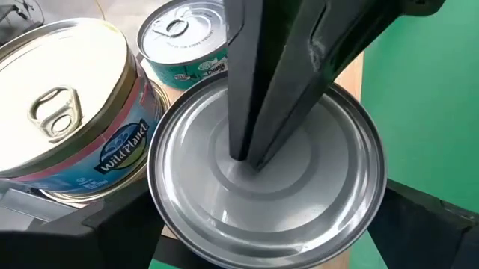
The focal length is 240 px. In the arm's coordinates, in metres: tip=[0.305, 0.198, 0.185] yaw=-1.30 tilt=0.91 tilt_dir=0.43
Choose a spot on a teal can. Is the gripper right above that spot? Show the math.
Teal can: pixel (183, 45)
Spot straight below the gripper: (263, 179)
Error right in the image: about -0.058 m
Error up in the image: about 0.117 m
Image right, in the arm's axes = (cos(yaw), sin(yaw)) = (cos(-1.30), sin(-1.30)) = (0.267, -0.964)
Image up, in the arm's axes = (-sin(yaw), cos(yaw)) = (0.964, 0.267)
Move = error right * image right + error up * image up = -0.058 * (0.267, -0.964) + 0.117 * (0.964, 0.267) = (0.097, 0.087) m
Goal = tip + move = (0.305, 0.198) + (0.097, 0.087) = (0.402, 0.285) m
Distance to move = sqrt(0.097^2 + 0.087^2) = 0.130 m
Lined up (within 0.02 m)? 0.130 >= 0.02, so no
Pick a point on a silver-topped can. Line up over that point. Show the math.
Silver-topped can: pixel (261, 186)
Spot straight below the gripper: (263, 179)
Error right in the image: about 0.002 m
Error up in the image: about -0.014 m
Image right, in the arm's axes = (cos(yaw), sin(yaw)) = (cos(-1.30), sin(-1.30)) = (0.267, -0.964)
Image up, in the arm's axes = (-sin(yaw), cos(yaw)) = (0.964, 0.267)
Move = error right * image right + error up * image up = 0.002 * (0.267, -0.964) + (-0.014) * (0.964, 0.267) = (-0.013, -0.006) m
Goal = tip + move = (0.305, 0.198) + (-0.013, -0.006) = (0.292, 0.192) m
Distance to move = sqrt((-0.013)^2 + (-0.006)^2) = 0.014 m
Lined up before moving (within 0.02 m)? 0.014 < 0.02, so yes
